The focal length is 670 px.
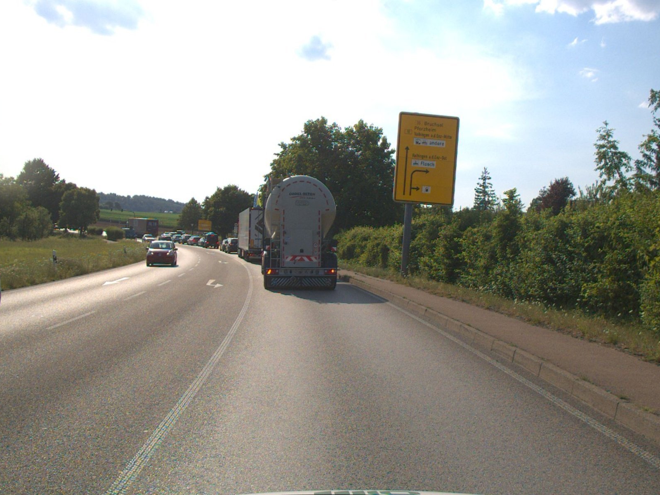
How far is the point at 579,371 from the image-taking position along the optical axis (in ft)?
24.8

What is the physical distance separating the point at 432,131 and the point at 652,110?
10996mm

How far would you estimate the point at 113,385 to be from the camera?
7225 mm

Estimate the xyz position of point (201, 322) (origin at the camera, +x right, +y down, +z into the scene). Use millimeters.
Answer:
(-2537, 1409, 13140)

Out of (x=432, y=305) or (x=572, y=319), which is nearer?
(x=572, y=319)

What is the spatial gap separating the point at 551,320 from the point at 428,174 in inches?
611

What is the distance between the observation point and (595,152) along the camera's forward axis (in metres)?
18.2

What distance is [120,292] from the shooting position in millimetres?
20324

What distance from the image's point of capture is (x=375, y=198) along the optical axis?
5755cm

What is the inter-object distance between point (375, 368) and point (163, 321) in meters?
6.19

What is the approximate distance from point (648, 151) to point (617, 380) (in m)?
13.8

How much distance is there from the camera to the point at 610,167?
18198 mm

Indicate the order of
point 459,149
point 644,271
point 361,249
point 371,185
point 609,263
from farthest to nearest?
1. point 371,185
2. point 361,249
3. point 459,149
4. point 609,263
5. point 644,271

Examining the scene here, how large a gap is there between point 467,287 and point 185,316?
32.7 feet

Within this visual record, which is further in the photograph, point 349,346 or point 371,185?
point 371,185

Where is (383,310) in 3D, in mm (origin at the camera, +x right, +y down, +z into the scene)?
(1303, 1455, 16212)

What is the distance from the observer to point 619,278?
485 inches

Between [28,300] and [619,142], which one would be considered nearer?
[28,300]

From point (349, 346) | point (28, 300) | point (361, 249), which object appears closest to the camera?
point (349, 346)

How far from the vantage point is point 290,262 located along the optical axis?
22.4 meters

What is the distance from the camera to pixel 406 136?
27.3 metres

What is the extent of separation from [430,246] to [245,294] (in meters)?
7.89

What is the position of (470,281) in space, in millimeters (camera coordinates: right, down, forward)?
(4260, 991, 20159)
